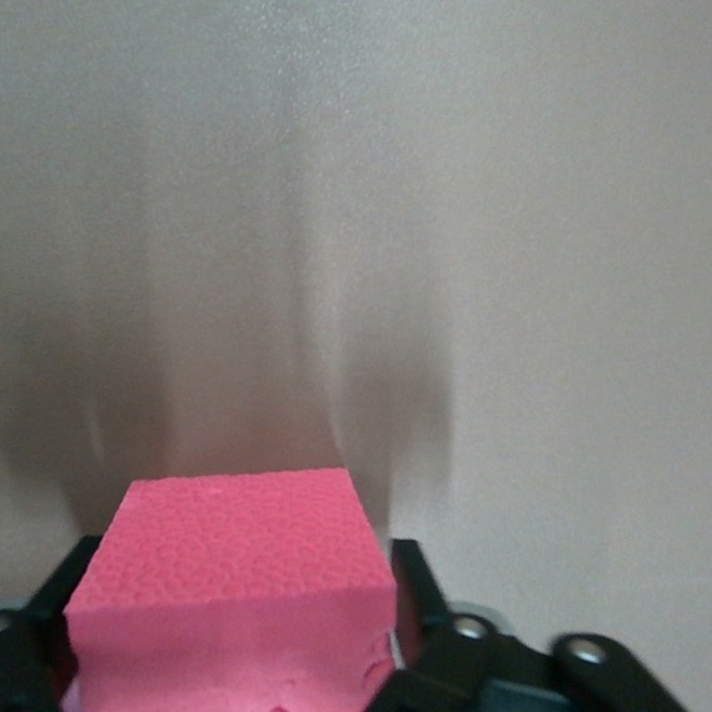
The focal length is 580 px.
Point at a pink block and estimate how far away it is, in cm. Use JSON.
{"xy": [236, 592], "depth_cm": 10.7}
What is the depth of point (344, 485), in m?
0.150
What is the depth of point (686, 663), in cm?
17.8
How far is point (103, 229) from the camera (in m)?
0.146
